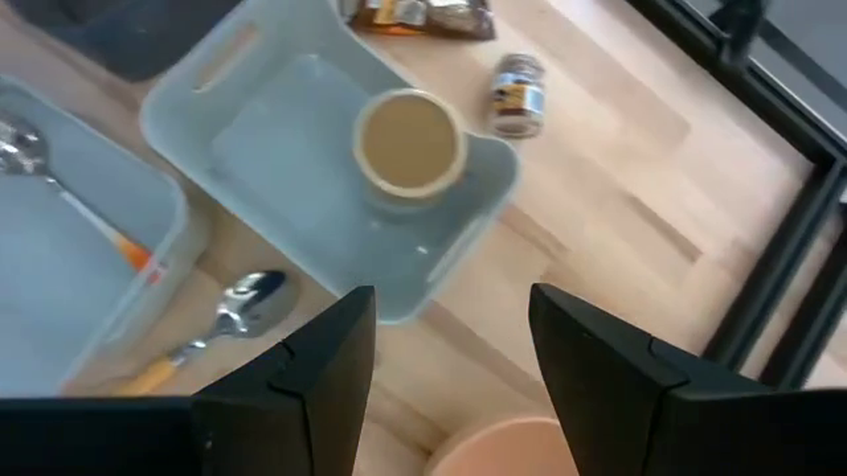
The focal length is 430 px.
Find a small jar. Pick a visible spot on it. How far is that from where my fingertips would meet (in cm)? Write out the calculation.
Where the fingertips would meet: pixel (463, 310), depth: about 10.9 cm
Small jar: pixel (516, 95), depth: about 31.6 cm
Ahead = object depth - fingertip depth = 31.6 - 10.9 = 20.7 cm
Right of the fingertips: about 6.0 cm
Down from the fingertips: about -12.3 cm
Straight-line distance = sqrt(ahead^2 + right^2 + down^2) = sqrt(20.7^2 + 6.0^2 + (-12.3)^2) = 24.8 cm
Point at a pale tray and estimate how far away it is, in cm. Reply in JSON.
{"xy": [253, 132], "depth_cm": 32.0}
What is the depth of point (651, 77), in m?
0.378
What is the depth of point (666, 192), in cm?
36.9
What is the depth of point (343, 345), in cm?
7.4
